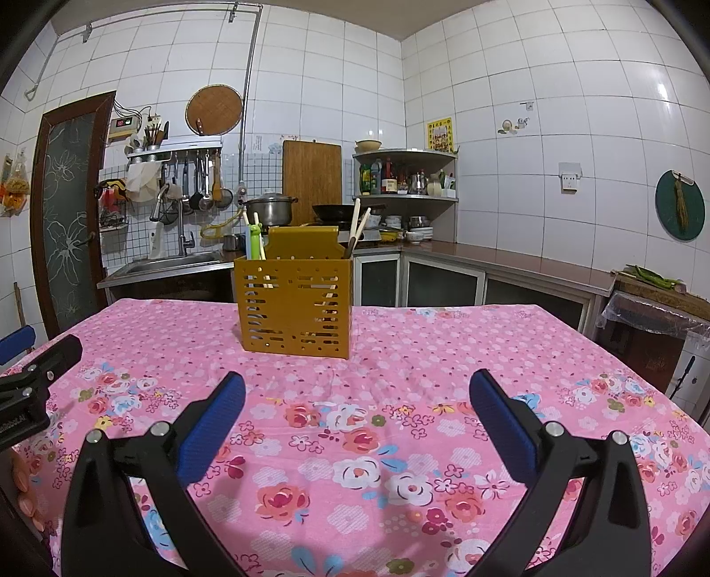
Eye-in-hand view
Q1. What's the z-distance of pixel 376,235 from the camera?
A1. about 1514 mm

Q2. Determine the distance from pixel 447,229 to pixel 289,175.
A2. about 1179 mm

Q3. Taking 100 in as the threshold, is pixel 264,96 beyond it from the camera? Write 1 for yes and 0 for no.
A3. 0

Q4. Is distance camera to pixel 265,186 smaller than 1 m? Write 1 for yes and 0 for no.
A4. 0

